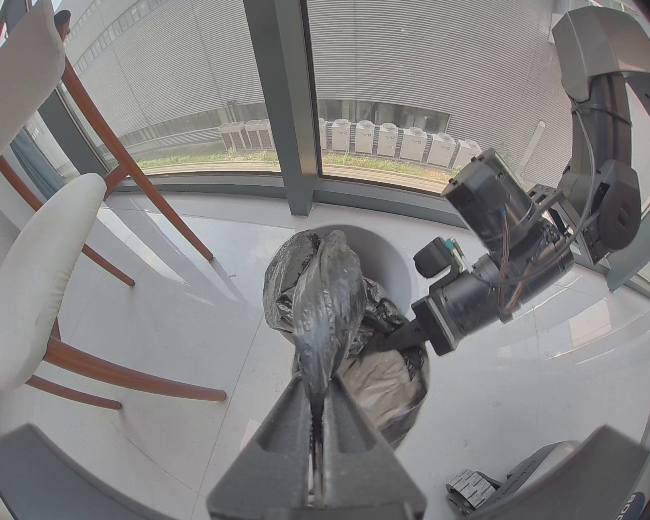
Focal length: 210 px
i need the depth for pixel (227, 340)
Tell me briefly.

I'd say 48.1 cm.

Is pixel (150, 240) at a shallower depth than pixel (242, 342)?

Nope

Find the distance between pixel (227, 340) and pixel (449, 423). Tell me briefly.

Somewhere around 57.2 cm.

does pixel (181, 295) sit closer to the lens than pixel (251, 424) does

Nope

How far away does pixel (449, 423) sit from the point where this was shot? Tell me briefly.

Close to 35.2 cm.

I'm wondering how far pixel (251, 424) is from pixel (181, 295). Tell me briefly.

Around 42.7 cm, point to point.

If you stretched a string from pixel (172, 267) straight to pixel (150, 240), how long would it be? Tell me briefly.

I get 23.4 cm.

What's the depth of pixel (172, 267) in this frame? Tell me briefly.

Estimated at 61.1 cm.

